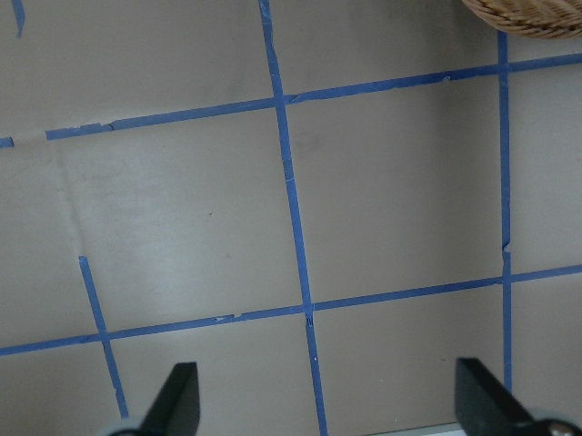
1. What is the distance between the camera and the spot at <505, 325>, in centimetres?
51.1 cm
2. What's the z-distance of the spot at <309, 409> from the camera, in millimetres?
532 mm
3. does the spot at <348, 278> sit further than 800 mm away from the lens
No
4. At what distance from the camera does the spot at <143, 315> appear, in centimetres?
49.6 cm
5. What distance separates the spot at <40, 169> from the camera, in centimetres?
45.2 cm
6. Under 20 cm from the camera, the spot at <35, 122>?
No
